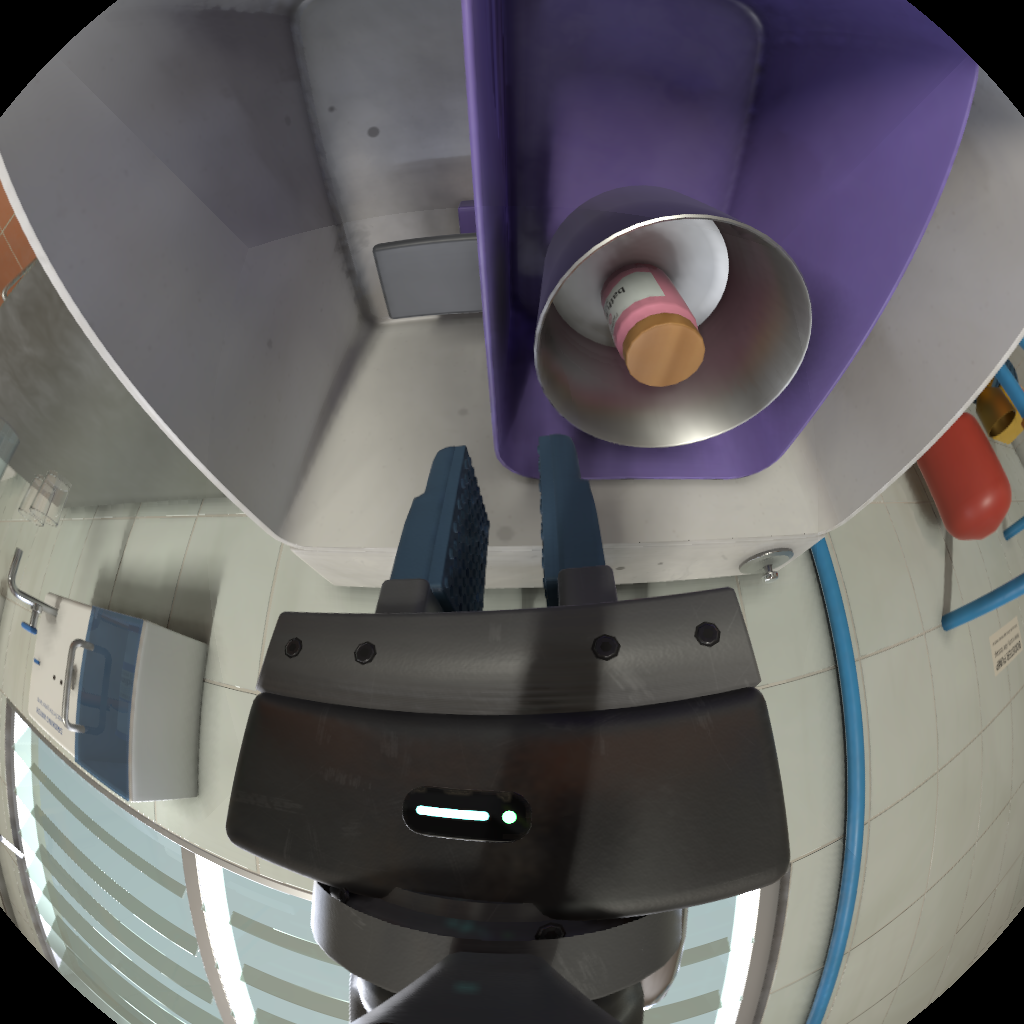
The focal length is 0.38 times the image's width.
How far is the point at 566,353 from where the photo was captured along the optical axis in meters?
0.33

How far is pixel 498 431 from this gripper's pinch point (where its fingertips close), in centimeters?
16.8

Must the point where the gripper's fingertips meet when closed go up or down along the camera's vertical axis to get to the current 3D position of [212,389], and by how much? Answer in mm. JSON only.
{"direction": "up", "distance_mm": 76}

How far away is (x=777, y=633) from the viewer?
0.40 meters

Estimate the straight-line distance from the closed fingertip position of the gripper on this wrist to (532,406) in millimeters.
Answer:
258

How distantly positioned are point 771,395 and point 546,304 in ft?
0.68

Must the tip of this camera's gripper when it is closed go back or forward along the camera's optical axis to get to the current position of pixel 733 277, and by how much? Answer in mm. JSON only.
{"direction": "forward", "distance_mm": 141}

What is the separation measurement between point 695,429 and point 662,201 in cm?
20.2

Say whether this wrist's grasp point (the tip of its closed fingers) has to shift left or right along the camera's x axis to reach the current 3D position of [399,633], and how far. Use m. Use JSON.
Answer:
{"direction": "left", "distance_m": 0.021}

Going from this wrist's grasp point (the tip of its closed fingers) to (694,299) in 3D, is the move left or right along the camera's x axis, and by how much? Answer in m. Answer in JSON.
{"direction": "right", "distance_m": 0.179}

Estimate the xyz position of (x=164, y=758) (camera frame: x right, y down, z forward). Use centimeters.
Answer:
(-41.1, 29.1, 26.1)

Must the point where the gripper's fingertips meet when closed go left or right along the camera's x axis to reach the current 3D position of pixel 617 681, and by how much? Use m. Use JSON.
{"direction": "right", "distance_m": 0.017}

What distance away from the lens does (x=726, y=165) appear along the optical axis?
23.9cm

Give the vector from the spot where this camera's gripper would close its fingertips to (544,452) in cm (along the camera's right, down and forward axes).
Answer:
(0.9, -0.8, -2.1)

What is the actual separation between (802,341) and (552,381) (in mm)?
200

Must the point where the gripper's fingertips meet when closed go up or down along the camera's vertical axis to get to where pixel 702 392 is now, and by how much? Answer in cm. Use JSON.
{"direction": "up", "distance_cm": 10.3}

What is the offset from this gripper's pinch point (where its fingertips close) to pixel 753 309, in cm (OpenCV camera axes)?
(21.1, -16.7, 13.1)

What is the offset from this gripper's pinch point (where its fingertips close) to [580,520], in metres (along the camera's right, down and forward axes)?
(0.016, 0.011, -0.042)

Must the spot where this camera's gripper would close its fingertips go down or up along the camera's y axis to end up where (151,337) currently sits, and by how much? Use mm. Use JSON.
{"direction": "up", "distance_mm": 92}

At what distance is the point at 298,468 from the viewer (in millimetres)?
333
